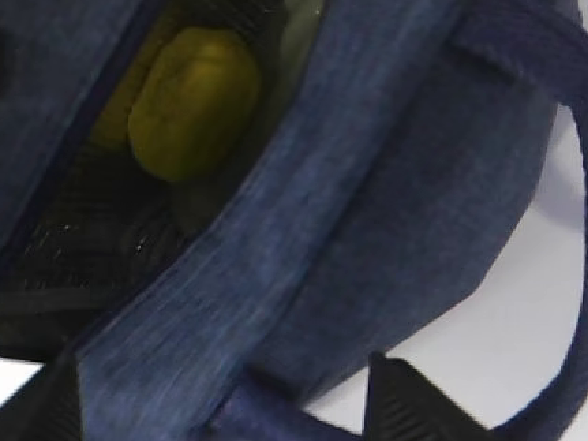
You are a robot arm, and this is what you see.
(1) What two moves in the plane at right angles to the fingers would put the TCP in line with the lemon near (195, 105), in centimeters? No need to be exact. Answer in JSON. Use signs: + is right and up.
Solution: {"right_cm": -1, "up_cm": 2}
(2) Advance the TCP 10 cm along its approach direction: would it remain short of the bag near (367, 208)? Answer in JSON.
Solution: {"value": false}
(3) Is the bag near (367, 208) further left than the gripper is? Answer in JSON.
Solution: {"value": false}
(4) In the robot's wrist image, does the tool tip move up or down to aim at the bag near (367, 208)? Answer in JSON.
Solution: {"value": "up"}
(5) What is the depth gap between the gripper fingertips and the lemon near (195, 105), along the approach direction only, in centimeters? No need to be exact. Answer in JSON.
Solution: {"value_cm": 18}
